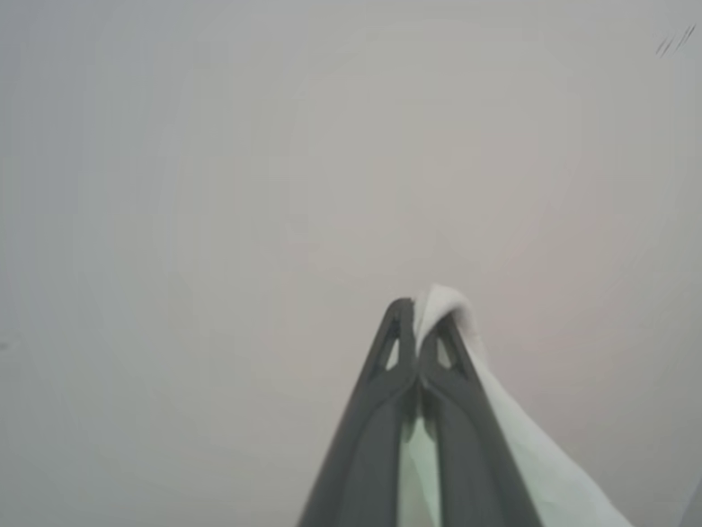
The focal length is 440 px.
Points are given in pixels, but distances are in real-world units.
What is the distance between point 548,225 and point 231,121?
0.851ft

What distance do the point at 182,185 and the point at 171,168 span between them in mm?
14

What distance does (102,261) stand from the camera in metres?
0.36

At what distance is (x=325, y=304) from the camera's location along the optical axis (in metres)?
0.37

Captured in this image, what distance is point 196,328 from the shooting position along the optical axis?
0.38 m

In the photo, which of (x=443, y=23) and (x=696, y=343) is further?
(x=696, y=343)

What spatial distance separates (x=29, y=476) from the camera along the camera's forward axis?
434 millimetres

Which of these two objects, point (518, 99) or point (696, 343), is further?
point (696, 343)

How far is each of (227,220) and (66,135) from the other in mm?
121

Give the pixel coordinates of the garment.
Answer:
(541, 466)

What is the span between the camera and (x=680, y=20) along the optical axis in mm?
301

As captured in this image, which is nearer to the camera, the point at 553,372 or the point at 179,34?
the point at 179,34

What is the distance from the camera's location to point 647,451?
0.45 meters

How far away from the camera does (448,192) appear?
0.34 metres

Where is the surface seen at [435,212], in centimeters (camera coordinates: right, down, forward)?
(6.6, -4.0, 34.6)

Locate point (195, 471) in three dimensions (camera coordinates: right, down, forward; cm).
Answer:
(-14.0, 19.0, 43.6)

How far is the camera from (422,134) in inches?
12.86

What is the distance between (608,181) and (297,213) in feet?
0.84
